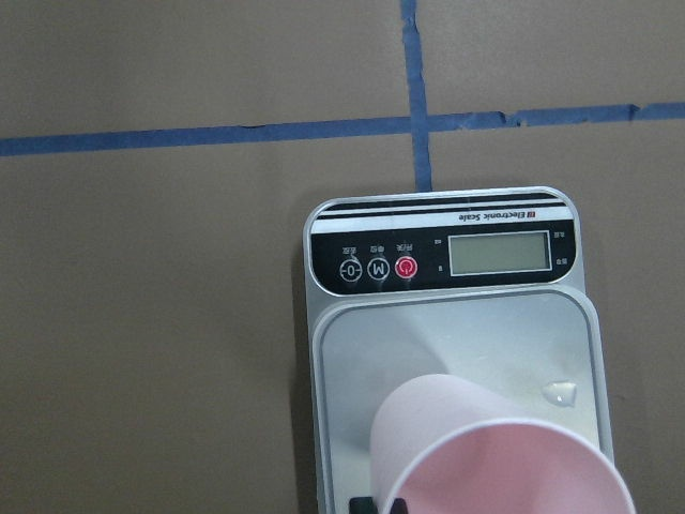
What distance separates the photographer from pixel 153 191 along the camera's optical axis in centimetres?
28.1

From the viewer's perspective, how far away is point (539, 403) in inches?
10.08

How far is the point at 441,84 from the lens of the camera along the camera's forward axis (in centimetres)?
28.9

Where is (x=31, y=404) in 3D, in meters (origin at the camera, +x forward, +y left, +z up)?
(0.275, 0.173, -0.080)

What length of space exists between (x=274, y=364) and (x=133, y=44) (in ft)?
0.655

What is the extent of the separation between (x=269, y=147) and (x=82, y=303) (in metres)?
0.136

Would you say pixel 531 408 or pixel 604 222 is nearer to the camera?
pixel 531 408

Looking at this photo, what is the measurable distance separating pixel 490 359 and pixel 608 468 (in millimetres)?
71

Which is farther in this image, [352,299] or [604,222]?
[604,222]

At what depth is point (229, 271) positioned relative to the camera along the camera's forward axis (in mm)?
281

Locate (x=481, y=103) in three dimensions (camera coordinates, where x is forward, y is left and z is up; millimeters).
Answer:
(289, -80, 91)

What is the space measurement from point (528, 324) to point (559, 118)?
0.126 m

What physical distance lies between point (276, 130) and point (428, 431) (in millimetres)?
184

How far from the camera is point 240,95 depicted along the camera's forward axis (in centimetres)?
28.5

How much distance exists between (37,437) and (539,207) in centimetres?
30.2

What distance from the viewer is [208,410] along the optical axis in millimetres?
277

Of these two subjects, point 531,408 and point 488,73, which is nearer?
point 531,408

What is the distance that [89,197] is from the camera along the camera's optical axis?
11.04 inches

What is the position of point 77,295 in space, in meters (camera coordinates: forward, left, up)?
(0.278, 0.148, -0.020)

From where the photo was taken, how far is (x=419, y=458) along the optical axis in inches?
6.62

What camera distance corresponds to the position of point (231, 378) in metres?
0.278
